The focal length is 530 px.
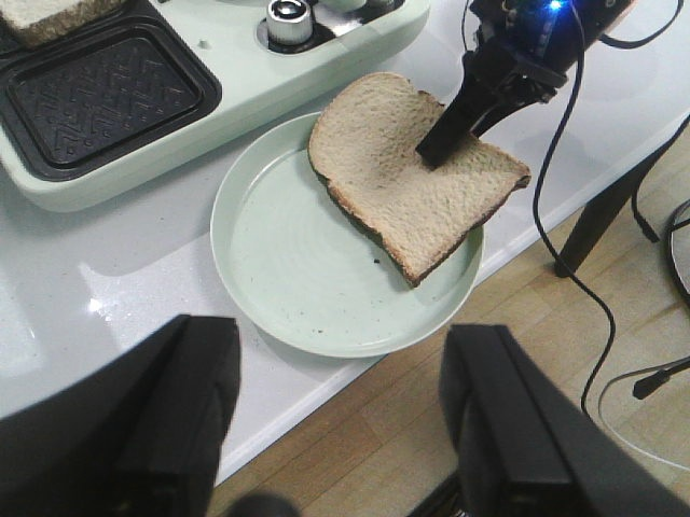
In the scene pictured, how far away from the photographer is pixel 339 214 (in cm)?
38.7

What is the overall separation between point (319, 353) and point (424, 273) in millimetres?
87

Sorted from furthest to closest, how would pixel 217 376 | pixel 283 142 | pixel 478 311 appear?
pixel 478 311, pixel 283 142, pixel 217 376

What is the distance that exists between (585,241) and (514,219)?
80.6 centimetres

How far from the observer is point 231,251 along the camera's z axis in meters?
0.36

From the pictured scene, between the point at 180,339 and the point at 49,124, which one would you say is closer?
the point at 180,339

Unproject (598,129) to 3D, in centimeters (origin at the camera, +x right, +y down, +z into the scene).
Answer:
(21.3, -8.9, 44.9)

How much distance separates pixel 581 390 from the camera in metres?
1.15

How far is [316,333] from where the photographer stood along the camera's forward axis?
339 mm

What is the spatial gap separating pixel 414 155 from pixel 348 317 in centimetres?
12.4

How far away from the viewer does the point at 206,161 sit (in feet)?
1.36

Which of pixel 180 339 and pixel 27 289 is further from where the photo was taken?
pixel 27 289

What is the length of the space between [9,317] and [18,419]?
32.2 centimetres

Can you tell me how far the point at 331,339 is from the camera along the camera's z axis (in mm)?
336

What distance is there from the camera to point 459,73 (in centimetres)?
47.9

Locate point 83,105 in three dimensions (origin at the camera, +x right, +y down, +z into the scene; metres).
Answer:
(-0.183, -0.090, 0.371)

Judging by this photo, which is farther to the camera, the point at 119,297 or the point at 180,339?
the point at 119,297

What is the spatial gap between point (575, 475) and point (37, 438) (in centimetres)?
7.1

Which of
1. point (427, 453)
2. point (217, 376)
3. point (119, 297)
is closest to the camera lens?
point (217, 376)

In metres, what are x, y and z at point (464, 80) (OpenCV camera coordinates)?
(0.073, -0.095, 0.326)

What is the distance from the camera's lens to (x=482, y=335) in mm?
104

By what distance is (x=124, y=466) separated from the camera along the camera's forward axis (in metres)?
0.07

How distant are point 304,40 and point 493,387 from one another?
14.28 inches
